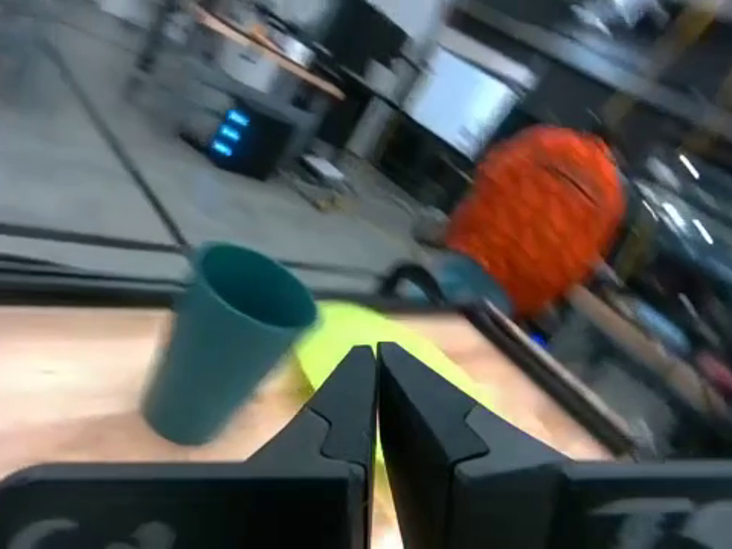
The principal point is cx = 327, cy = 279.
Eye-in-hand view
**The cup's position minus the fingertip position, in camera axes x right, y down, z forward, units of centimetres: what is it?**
[-6.3, 1.7, 14.4]

